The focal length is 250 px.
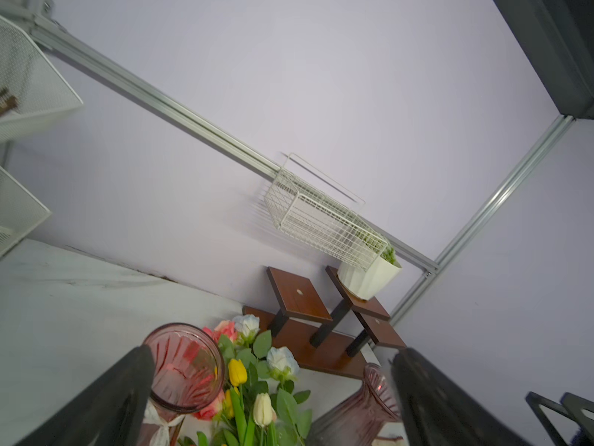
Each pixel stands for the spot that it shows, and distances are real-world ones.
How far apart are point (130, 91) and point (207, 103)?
0.463ft

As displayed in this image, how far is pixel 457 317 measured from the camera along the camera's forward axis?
0.85 metres

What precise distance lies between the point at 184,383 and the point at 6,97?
35.6cm

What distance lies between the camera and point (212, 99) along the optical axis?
1.658 ft

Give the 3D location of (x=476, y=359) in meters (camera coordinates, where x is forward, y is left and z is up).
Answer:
(0.774, -0.514, -0.370)

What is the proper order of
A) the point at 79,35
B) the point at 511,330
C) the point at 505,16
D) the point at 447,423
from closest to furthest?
the point at 447,423 < the point at 79,35 < the point at 505,16 < the point at 511,330

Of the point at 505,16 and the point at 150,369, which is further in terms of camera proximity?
the point at 505,16

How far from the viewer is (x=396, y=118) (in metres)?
0.65

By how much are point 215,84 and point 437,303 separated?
0.94 m

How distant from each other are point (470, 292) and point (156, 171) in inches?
38.25

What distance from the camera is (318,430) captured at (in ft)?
1.65

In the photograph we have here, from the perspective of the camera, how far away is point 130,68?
17.44 inches

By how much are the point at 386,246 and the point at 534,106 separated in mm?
606

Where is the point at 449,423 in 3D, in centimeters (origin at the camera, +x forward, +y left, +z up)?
(7.6, -4.3, -5.3)

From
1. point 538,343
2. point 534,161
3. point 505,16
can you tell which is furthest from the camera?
point 534,161

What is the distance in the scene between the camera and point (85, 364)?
390 mm

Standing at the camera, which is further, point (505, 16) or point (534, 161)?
point (534, 161)

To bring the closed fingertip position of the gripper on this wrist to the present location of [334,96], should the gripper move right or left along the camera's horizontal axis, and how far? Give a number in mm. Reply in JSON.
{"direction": "right", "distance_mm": 92}

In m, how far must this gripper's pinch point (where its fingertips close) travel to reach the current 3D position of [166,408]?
0.21

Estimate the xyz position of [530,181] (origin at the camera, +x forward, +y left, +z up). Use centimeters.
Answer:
(82.8, -71.1, 12.1)

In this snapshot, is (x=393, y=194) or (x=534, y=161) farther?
(x=534, y=161)

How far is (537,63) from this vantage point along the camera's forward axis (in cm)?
70.3

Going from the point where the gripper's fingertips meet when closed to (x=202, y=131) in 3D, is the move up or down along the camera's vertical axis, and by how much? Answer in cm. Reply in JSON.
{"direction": "up", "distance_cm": 23.0}

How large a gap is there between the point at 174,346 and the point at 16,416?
0.24 m

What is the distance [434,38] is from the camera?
0.60 metres

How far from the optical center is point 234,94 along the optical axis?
515 mm

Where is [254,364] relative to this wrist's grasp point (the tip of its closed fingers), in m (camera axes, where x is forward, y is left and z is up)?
(0.472, 0.092, -0.251)
